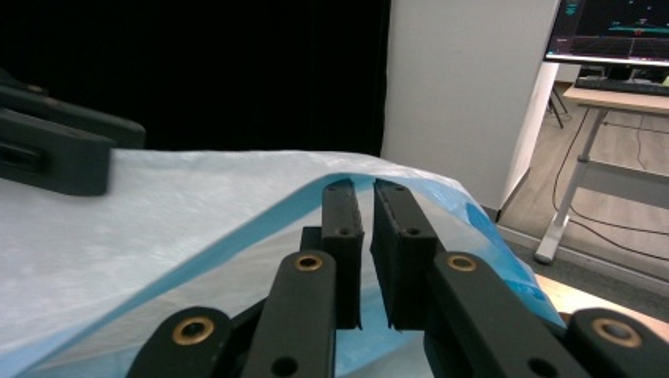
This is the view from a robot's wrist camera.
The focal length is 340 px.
Q1. How far back from the lens is the monitor at column 611, row 30?
A1. Maybe 1.36m.

Q2. How far back from the lens is pixel column 422, row 25?
A2. Maybe 1.68m.

Q3. How far back from the lens is pixel column 603, row 208?
A3. Maybe 1.97m.

